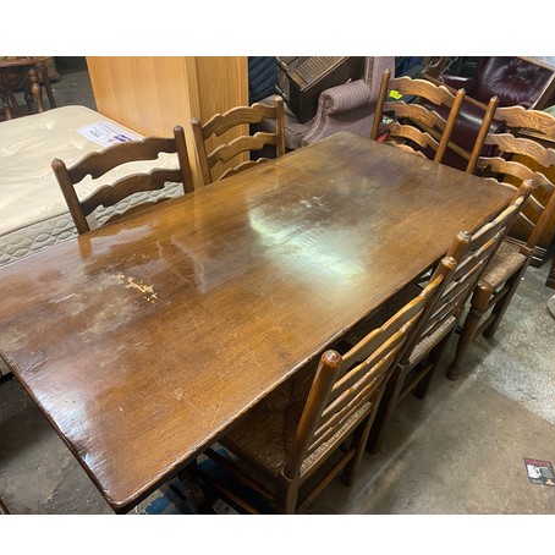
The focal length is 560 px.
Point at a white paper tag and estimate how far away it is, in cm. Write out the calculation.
Location: (106, 133)
Edge pixels: (77, 130), (142, 138)
Apparent size = sqrt((142 - 77)^2 + (138 - 130)^2) = 65 px
Actual size ≈ 28.6 cm
Distance from the camera = focal length * actual size / apparent size = 560 * 28.6 / 65 = 246.4 cm
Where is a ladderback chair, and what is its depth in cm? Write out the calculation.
Location: (438, 312)
Edge pixels: (367, 449), (526, 182)
Apparent size = sqrt((526 - 367)^2 + (449 - 182)^2) = 311 px
Actual size ≈ 88.0 cm
Distance from the camera = focal length * actual size / apparent size = 560 * 88.0 / 311 = 158.5 cm
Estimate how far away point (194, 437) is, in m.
1.166
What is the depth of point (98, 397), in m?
1.209
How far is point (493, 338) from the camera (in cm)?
222.0
